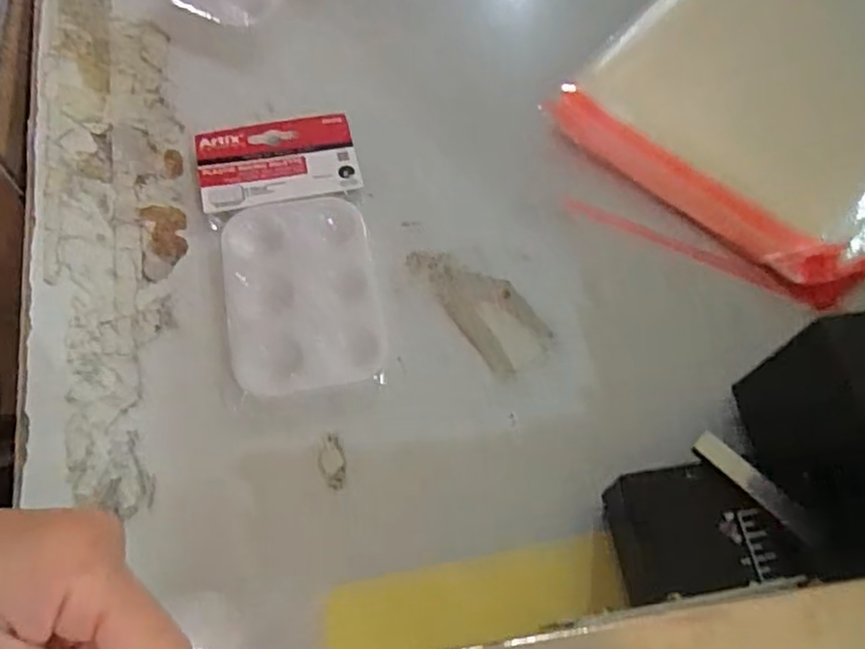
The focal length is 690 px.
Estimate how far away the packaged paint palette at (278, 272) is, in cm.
41.8
